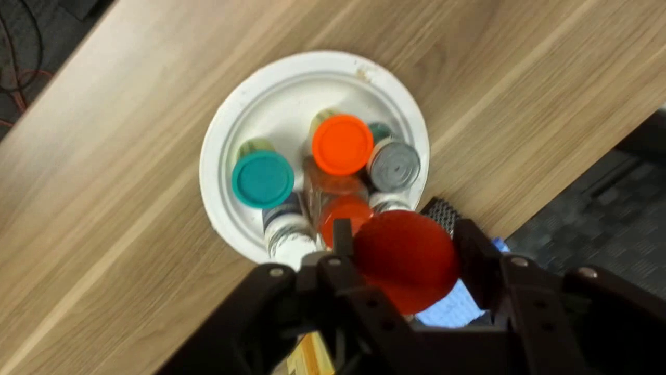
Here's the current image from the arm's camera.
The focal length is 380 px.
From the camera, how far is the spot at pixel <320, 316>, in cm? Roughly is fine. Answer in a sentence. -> The camera is separated from the spot at pixel <320, 316> by 12 cm.
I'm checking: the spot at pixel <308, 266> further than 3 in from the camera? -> yes
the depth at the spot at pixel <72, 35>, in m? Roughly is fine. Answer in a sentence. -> The spot at pixel <72, 35> appears at a camera distance of 1.18 m.
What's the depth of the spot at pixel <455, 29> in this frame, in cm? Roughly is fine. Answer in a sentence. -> The spot at pixel <455, 29> is at a depth of 35 cm.
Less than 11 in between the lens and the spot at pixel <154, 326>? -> no
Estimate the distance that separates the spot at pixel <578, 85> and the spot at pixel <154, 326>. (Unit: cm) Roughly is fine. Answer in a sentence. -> The distance separating the spot at pixel <578, 85> and the spot at pixel <154, 326> is roughly 52 cm.
